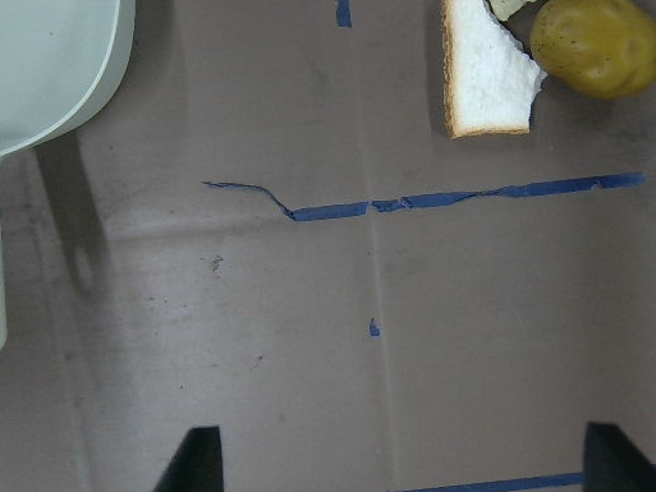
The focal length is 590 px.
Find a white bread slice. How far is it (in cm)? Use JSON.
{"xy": [491, 78], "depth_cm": 42.7}
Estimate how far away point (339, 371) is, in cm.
47.1
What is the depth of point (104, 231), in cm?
45.6
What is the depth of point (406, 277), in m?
0.461
